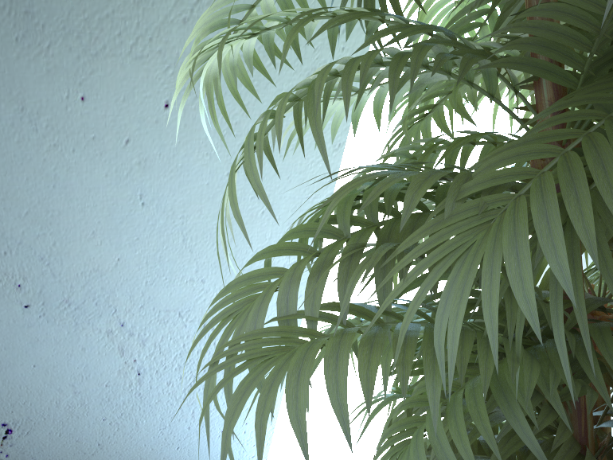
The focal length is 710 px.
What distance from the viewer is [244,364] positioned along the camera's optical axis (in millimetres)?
472

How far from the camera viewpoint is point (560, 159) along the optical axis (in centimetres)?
46

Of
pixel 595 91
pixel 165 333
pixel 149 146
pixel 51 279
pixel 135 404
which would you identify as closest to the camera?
pixel 595 91

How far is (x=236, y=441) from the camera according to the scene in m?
2.29

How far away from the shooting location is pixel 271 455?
2.70 m

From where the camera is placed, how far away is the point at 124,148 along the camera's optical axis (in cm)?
147

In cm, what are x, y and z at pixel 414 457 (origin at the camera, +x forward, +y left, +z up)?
(52, -8, -17)

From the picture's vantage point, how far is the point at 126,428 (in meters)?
2.10

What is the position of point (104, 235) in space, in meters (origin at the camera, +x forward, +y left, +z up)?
(1.61, 0.46, -0.01)

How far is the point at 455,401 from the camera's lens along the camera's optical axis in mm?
531

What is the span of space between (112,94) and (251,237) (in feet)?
1.65

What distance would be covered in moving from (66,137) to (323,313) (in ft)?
3.50

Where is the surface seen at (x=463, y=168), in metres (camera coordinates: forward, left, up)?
(0.55, -0.12, 0.05)

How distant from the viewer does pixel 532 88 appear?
2.12 ft

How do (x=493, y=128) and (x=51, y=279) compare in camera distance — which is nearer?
(x=493, y=128)

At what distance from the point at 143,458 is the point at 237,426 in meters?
0.31

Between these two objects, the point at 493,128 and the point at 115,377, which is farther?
the point at 115,377

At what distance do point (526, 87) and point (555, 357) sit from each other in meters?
0.25

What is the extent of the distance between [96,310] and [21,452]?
2.04 ft

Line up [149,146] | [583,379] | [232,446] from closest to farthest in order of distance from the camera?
[583,379], [149,146], [232,446]

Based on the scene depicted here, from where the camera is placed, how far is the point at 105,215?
157cm

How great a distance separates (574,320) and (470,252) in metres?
0.21

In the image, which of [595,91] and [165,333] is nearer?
[595,91]
